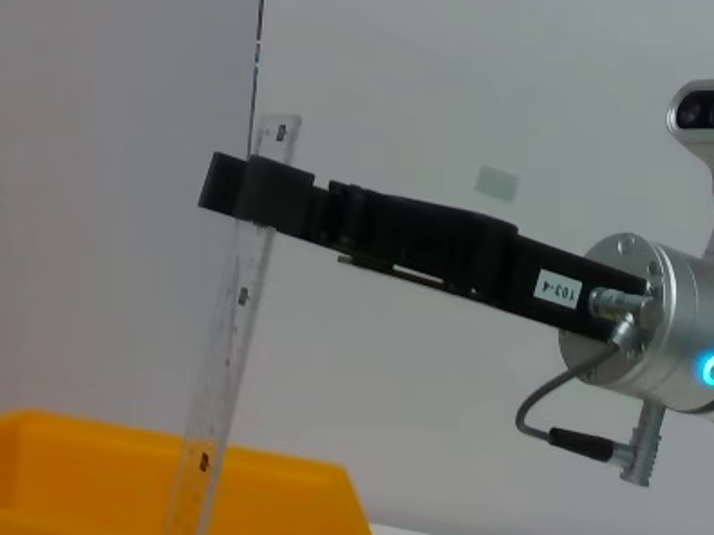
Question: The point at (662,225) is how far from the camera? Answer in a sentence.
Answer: Looking through the camera, the point at (662,225) is about 30.1 inches away.

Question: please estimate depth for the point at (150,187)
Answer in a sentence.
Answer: Along the camera's viewing axis, the point at (150,187) is 28.7 inches out.

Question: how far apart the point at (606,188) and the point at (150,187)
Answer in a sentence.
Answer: Going straight from the point at (606,188) to the point at (150,187) covers 12.4 inches.

